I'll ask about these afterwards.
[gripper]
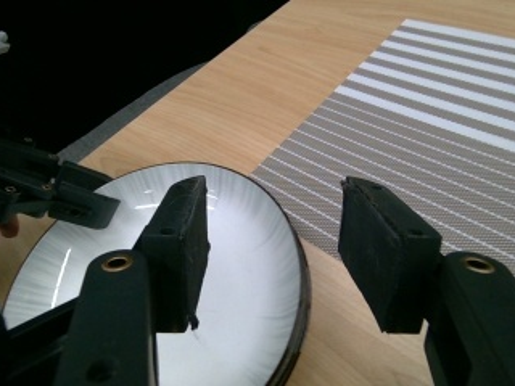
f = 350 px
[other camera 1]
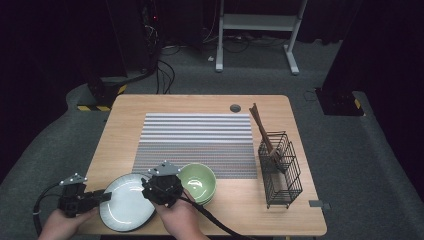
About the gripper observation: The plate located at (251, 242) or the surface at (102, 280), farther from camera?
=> plate located at (251, 242)
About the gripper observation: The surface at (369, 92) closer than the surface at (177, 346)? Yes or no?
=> No
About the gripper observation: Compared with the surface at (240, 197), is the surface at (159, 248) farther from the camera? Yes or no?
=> No
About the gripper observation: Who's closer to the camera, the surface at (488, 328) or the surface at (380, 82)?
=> surface at (488, 328)
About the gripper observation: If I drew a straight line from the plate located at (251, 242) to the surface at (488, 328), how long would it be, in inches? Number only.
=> 7.1
